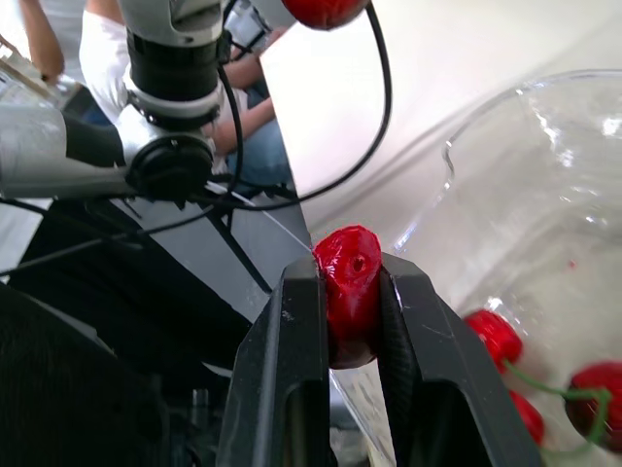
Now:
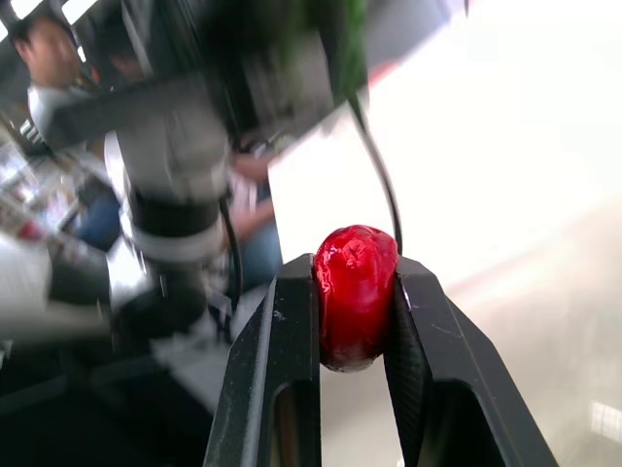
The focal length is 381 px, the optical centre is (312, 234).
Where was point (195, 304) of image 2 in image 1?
[202, 160]
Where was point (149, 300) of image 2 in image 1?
[158, 157]
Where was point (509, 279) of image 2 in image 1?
[495, 115]
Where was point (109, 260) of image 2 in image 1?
[114, 125]
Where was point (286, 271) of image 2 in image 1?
on the gripper
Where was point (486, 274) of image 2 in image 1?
[474, 115]
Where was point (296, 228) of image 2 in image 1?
[291, 106]
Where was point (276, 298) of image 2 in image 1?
on the gripper
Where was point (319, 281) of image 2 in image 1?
on the gripper
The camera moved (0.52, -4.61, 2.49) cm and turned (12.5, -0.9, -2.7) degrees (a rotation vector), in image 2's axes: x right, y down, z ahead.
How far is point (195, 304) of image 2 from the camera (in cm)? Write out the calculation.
Match in image 1: (202, 160)
Lens distortion: small
Without the rotation = (202, 160) rotated by (-12.5, 0.9, 2.7) degrees = (212, 239)
Parallax in y = 239 − 304 = -65 px
Pixels from centre = 239 − 234 = 5 px
Depth = (focal length × move down − pixels from centre × move ahead) ÷ parallax = (381 × (-4.61) − 5 × 2.49) ÷ (-65) = (-1756.41 − 12.45) ÷ (-65) = -1768.86 ÷ (-65) = 27.2 cm
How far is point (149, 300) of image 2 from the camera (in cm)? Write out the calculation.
Match in image 1: (158, 157)
Lens distortion: small
Without the rotation = (158, 157) rotated by (-12.5, 0.9, 2.7) degrees = (170, 235)
Parallax in y = 235 − 300 = -65 px
Pixels from centre = 235 − 234 = 1 px
Depth = (focal length × move down − pixels from centre × move ahead) ÷ parallax = (381 × (-4.61) − 1 × 2.49) ÷ (-65) = (-1756.41 − 2.49) ÷ (-65) = -1758.9 ÷ (-65) = 27.1 cm
